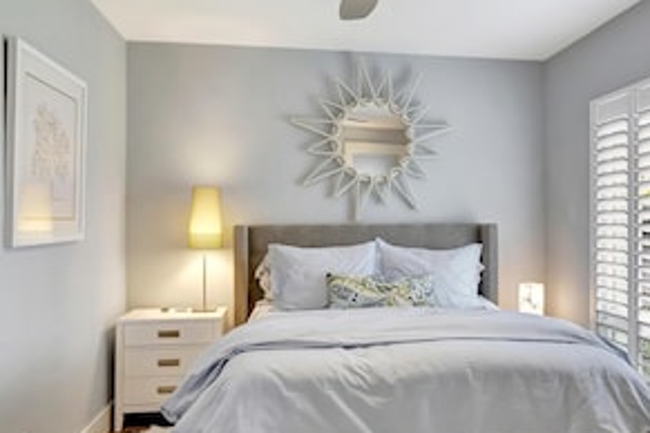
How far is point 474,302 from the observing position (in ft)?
12.6

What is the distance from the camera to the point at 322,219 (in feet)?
14.7

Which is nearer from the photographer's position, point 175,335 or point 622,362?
point 622,362

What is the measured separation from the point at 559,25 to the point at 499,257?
67.9 inches

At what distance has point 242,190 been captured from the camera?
14.6 feet

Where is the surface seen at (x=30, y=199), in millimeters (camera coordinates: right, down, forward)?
(-1223, -68, 2761)

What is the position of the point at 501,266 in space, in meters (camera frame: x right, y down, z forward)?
(1.37, 0.39, 4.60)

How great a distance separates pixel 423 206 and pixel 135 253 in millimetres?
2049

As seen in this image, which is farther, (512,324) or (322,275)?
(322,275)

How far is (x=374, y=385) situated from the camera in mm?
2078

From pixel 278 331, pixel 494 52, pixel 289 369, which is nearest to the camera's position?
pixel 289 369

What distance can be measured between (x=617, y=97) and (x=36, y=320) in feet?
10.8

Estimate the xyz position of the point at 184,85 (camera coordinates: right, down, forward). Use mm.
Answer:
(-945, -899, 4411)

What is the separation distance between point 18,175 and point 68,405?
49.3 inches

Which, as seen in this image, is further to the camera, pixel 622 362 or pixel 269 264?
pixel 269 264

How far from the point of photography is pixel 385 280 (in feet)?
12.6

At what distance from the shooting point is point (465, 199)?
4.56 metres

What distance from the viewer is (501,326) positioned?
244 cm

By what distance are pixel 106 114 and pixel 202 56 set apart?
0.83 metres

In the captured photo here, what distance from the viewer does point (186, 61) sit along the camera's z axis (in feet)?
14.5

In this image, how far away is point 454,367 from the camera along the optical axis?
212cm

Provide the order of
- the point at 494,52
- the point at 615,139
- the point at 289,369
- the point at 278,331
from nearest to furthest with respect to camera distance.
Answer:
the point at 289,369
the point at 278,331
the point at 615,139
the point at 494,52

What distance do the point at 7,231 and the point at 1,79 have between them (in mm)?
588
